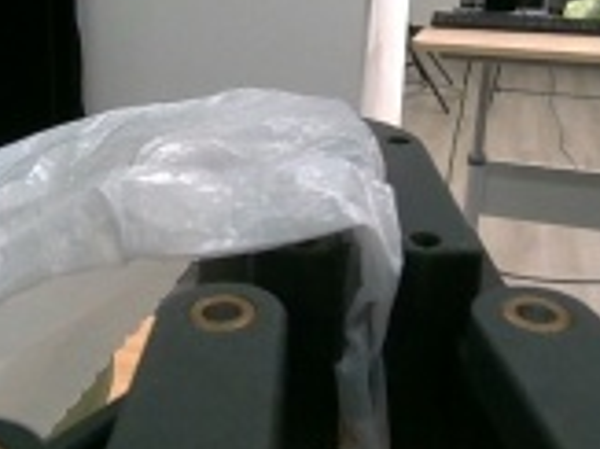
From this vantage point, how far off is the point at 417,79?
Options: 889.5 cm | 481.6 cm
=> 481.6 cm
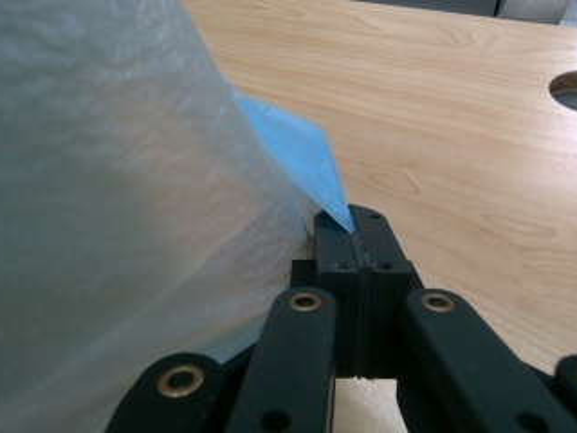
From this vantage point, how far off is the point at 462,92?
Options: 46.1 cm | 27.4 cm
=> 27.4 cm
